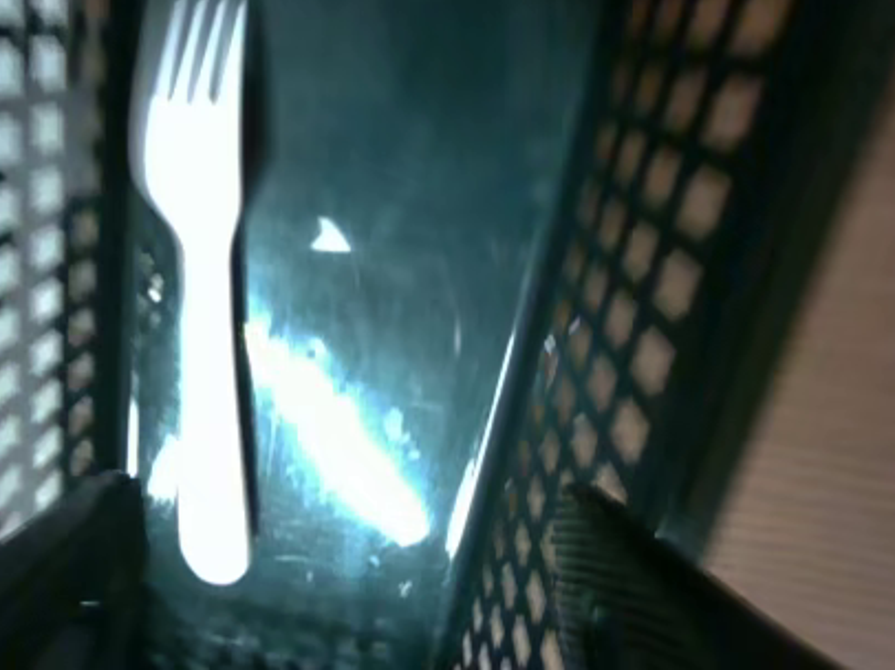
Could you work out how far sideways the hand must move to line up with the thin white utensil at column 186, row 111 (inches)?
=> left by 1.4
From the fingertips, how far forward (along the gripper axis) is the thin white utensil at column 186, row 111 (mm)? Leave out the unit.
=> 92
